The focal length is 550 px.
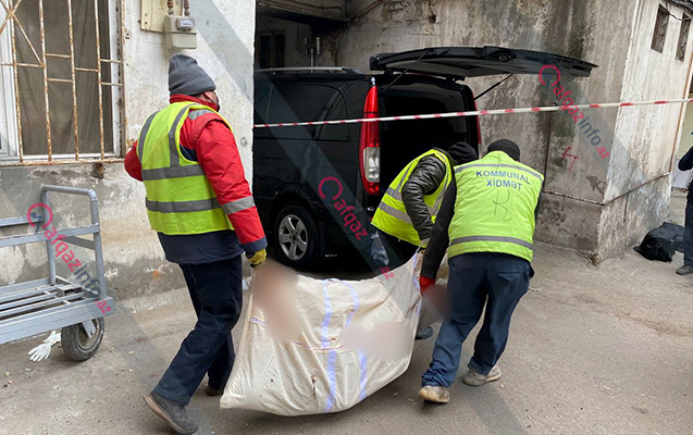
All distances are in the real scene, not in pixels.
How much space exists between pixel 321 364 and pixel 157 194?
1116 mm

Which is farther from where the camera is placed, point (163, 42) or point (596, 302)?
point (596, 302)

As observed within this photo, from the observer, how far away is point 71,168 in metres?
3.68

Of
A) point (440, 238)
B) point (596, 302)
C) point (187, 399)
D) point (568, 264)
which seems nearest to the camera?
point (187, 399)

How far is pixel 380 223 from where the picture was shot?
3.86 meters

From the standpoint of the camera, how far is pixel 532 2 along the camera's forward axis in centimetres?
643

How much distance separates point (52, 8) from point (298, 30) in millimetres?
5165

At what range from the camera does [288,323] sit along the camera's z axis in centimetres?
261

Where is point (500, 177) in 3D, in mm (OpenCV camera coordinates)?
(850, -218, 3004)

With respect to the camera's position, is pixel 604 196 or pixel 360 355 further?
pixel 604 196

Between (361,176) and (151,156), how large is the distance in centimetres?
234

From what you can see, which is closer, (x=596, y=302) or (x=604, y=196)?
(x=596, y=302)

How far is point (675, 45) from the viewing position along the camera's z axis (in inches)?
287

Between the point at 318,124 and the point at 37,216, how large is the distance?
8.06 ft

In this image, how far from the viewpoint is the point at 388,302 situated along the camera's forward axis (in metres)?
2.96

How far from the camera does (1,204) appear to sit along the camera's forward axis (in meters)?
3.39

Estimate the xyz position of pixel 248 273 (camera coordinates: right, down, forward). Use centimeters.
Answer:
(-86, 49, 481)

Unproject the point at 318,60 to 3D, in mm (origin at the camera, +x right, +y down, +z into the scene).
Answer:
(-432, -2400, 8336)

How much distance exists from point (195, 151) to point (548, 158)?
503 cm

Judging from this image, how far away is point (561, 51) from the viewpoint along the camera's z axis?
6.24 meters

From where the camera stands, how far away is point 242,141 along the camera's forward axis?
456cm

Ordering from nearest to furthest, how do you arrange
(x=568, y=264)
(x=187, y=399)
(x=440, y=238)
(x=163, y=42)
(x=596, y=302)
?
(x=187, y=399) < (x=440, y=238) < (x=163, y=42) < (x=596, y=302) < (x=568, y=264)

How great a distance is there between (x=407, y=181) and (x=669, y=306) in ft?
10.6
